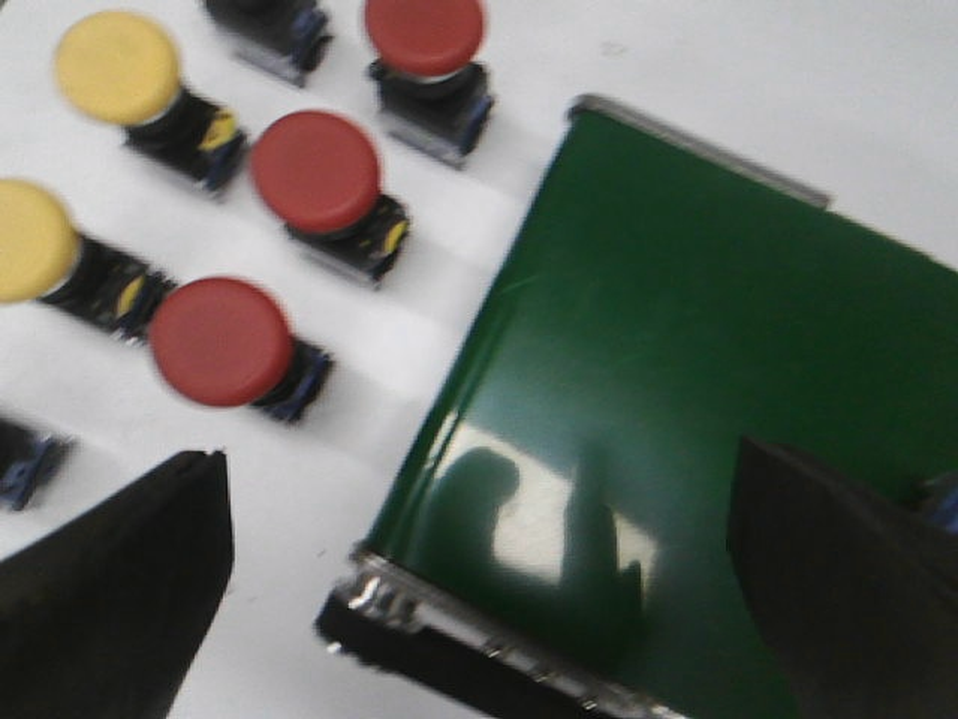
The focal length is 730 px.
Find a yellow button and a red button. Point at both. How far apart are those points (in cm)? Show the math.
Yellow button: at (117, 66), depth ≈ 22.1 cm
Red button: at (220, 340), depth ≈ 20.1 cm
Difference in the image plane ≈ 9.0 cm
Depth difference = 22.1 − 20.1 = 2.0 cm
Distance = √(difference in the image plane² + depth difference²) = √(9.0² + 2.0²) = 9.2 cm
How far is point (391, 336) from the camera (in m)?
0.278
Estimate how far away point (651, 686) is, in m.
0.190
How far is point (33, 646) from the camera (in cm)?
6.0
